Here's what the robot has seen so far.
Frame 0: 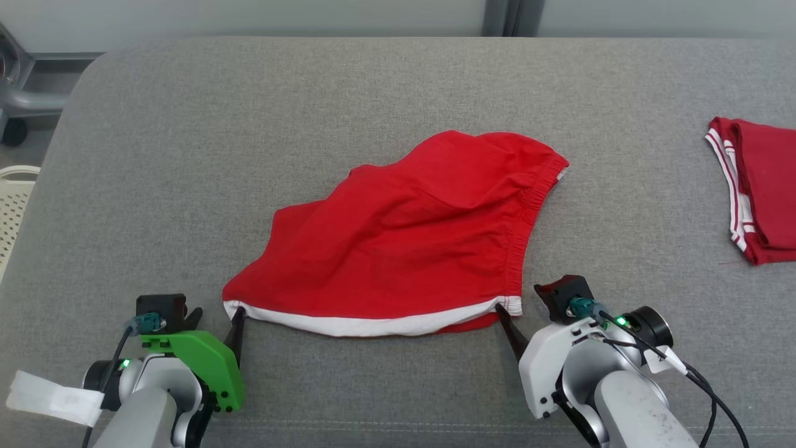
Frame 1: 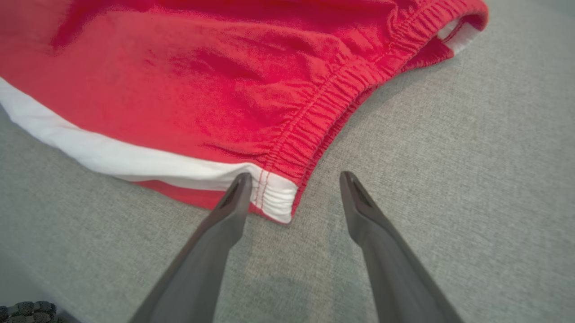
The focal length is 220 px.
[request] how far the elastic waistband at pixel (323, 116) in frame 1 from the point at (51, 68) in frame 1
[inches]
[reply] Approximately 7.7in.
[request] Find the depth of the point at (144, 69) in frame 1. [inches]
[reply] 5.4in or so.
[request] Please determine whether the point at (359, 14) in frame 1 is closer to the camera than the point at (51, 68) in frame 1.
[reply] Yes.
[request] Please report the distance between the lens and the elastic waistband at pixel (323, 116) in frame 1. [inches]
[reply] Around 4.2in.
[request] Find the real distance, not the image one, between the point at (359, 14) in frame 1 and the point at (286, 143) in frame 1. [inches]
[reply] roughly 3.5in
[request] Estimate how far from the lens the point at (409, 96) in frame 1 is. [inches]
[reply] Somewhere near 5.9in.
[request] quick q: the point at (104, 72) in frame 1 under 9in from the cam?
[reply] Yes.
